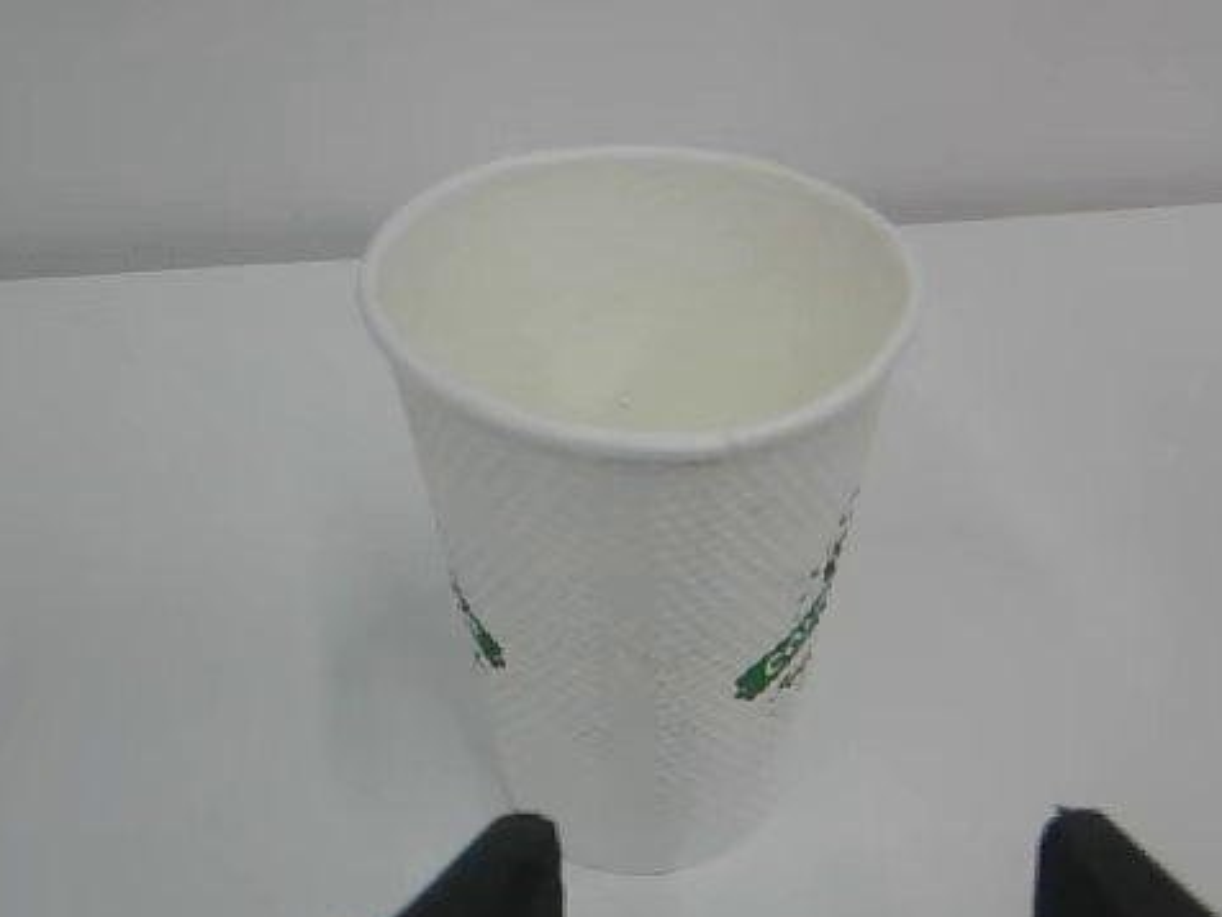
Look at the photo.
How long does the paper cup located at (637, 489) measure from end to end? 4.4 inches.
